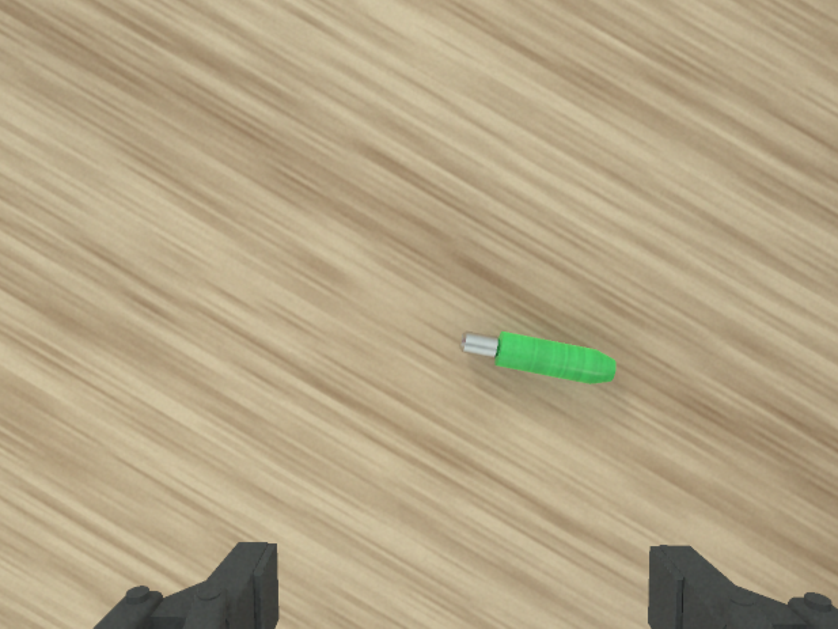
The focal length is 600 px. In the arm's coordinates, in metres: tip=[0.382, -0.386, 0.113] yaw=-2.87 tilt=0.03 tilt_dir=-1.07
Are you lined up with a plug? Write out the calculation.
Plug: at (541, 356)
Spot straight below the gripper: (448, 475)
Offset right in the picture ≈ 0.033 m
Offset up in the picture ≈ 0.048 m
Picture right, in the arm's axes = (cos(yaw), sin(yaw)) = (cos(-2.87), sin(-2.87)) = (-0.963, -0.268)
Picture up, in the arm's axes = (-sin(yaw), cos(yaw)) = (0.268, -0.963)
Move = offset right × picture right + offset up × picture up = 0.033 × (-0.963, -0.268) + 0.048 × (0.268, -0.963) = (-0.019, -0.055) m
Target = tip + move = (0.382, -0.386) + (-0.019, -0.055) = (0.363, -0.441) m
Distance to move = √((-0.019)² + (-0.055)²) = 0.058 m
Lined up (within 0.02 m)? 0.058 ≥ 0.02, so no
